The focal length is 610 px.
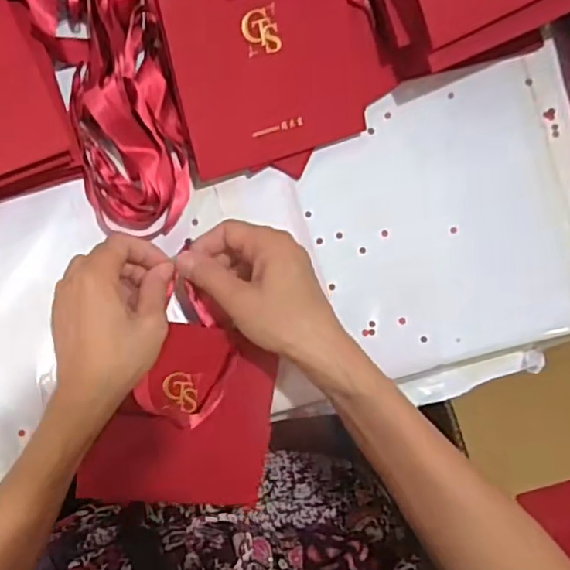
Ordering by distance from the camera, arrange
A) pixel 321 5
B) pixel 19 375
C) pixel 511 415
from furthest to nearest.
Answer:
pixel 511 415, pixel 321 5, pixel 19 375

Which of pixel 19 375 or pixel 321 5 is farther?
pixel 321 5

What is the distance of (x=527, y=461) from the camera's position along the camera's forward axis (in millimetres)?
1004

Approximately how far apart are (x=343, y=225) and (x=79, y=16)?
0.258 m

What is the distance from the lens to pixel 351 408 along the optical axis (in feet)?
1.291

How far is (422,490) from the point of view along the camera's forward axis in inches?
15.39

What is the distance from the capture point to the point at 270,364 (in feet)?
1.457

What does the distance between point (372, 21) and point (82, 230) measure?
27.2cm

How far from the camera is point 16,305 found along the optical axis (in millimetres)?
440

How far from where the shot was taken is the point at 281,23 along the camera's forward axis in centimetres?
47.4

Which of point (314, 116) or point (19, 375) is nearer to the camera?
point (19, 375)

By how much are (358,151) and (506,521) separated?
292 millimetres

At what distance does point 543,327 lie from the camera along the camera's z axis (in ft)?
1.746

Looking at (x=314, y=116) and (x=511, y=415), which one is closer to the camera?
(x=314, y=116)

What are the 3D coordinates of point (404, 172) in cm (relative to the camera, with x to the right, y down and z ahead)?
(8.7, -8.5, 53.0)

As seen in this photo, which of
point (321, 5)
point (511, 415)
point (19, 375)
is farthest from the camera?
point (511, 415)

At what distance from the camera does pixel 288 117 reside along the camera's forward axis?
48.7 centimetres

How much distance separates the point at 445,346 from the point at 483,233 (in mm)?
98

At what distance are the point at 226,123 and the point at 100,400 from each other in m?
0.233

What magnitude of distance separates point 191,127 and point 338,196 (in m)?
0.130

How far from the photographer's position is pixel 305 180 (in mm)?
504

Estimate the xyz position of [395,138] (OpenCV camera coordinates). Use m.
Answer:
(0.080, -0.113, 0.533)

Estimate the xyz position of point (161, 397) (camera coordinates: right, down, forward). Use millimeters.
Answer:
(-92, 84, 427)
